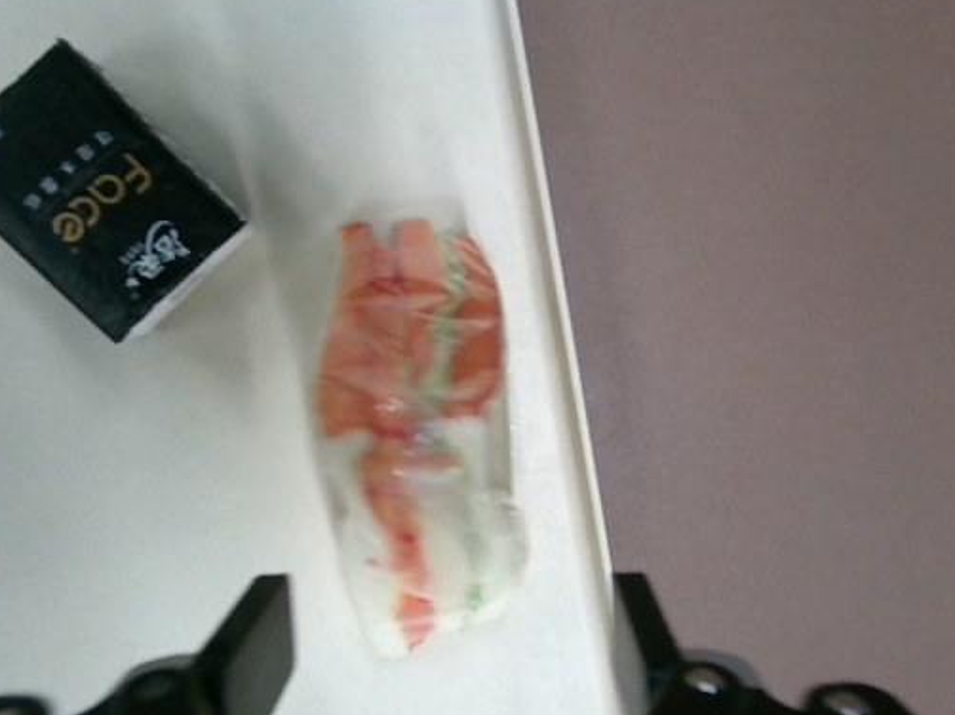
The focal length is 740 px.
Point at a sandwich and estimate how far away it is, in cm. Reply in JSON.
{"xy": [415, 434], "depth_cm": 22.8}
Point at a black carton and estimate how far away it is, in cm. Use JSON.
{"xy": [86, 193], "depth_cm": 21.0}
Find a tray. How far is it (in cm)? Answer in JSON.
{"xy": [172, 514], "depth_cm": 25.2}
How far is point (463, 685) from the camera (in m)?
0.28
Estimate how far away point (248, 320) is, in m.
0.25
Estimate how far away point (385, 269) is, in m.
0.23
